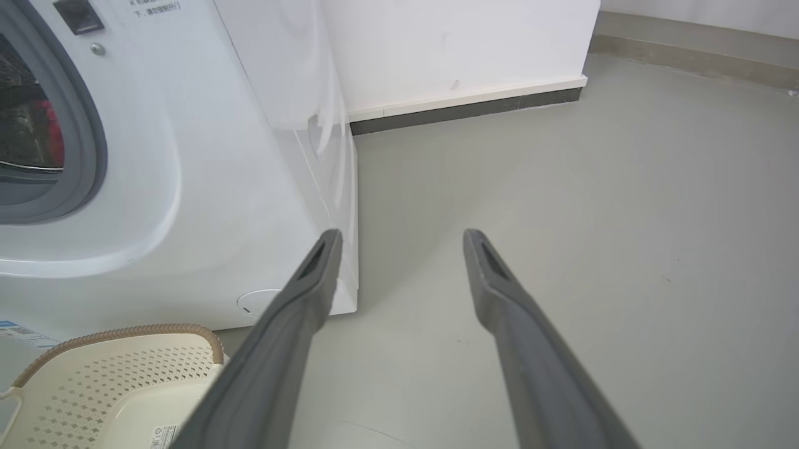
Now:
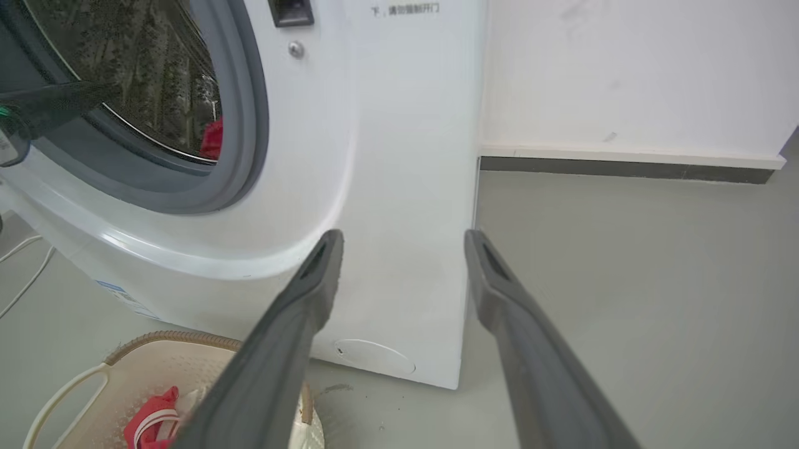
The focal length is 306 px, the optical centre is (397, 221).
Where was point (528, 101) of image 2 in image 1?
[380, 64]
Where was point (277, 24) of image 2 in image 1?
[75, 32]
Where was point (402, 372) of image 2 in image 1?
hidden
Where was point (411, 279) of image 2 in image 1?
[266, 219]
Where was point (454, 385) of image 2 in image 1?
[354, 307]
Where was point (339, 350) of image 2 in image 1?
[246, 310]
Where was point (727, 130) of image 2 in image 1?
[539, 62]
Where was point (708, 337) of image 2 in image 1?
[539, 223]
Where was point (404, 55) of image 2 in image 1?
[173, 42]
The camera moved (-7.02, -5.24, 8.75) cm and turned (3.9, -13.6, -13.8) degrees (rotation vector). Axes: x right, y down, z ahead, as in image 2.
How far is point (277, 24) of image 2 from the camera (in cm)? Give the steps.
In image 1: (75, 32)
Lens distortion: too large to triangulate
Depth by eye: about 16.3 cm
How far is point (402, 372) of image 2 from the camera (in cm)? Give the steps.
In image 1: hidden, so can't triangulate
Depth by eye: about 42.7 cm
